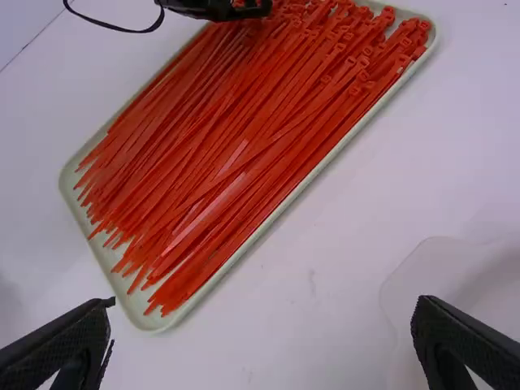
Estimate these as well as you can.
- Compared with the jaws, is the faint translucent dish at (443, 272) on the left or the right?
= right
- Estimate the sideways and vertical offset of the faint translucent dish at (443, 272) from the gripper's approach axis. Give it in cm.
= right 9.8, then down 3.8
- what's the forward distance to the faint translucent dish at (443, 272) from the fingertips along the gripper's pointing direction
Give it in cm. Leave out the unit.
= 6.7
